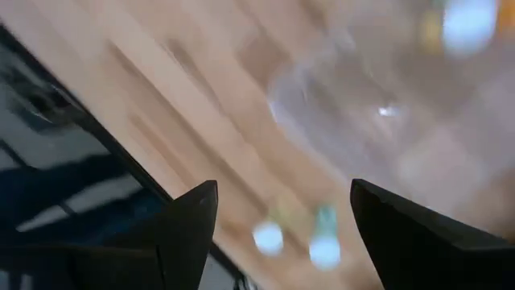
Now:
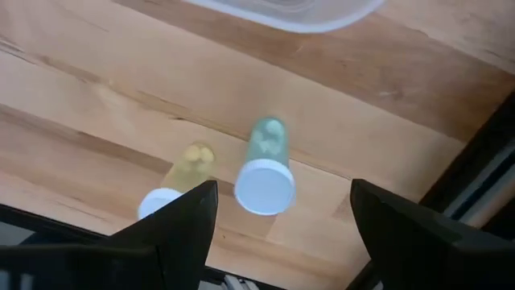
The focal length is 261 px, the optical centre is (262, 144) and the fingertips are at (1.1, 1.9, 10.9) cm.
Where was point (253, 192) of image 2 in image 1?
[319, 247]
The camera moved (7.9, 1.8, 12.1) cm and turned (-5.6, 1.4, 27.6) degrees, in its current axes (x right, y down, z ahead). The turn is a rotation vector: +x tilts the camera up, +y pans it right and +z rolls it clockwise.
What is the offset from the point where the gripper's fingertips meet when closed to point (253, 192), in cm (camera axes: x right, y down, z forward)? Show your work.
In image 1: (319, 247)
Lens distortion: small
Without the rotation = (319, 247) rotated by (5.6, -1.4, -27.6) degrees = (345, 184)
Parallax in x = 345 - 253 = 92 px
Pixels from centre = 345 - 262 = 83 px
Depth = (focal length * move right - pixels from centre * move ahead) / parallax = (261 * 7.9 - 83 * 12.1) / 92 = (2061.9 - 1004.3) / 92 = 1057.6 / 92 = 11.5 cm
Right of the camera = (x - centre x) * depth / focal length = (253 - 262) * 11.5 / 261 = -0.4 cm
Down from the camera = (y - centre y) * depth / focal length = (192 - 144) * 11.5 / 261 = 2.1 cm
From the fingertips = (right, down, depth) - fingertips = (-0.4, 2.1, 11.5) - (1.1, 1.9, 10.9) = (-1.5, 0.2, 0.6) cm
Between the fingers? yes
